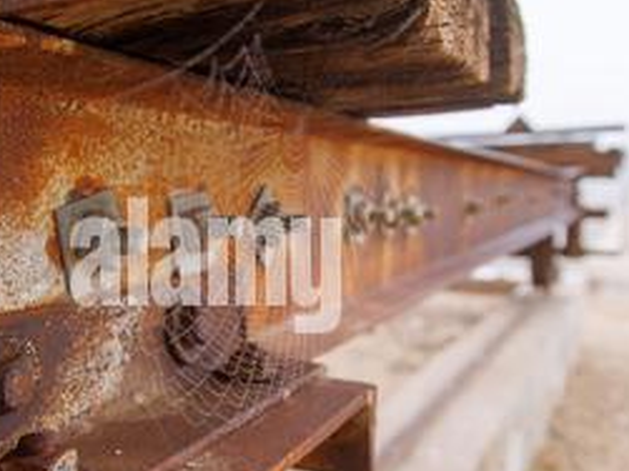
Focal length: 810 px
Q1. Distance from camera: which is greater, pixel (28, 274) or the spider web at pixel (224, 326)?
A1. the spider web at pixel (224, 326)

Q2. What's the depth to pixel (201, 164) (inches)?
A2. approximately 21.4 in

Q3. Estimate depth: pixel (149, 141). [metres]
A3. approximately 0.494 m

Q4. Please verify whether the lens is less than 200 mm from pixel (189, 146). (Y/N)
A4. N

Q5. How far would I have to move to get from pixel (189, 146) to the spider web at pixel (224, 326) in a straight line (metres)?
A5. approximately 0.123 m

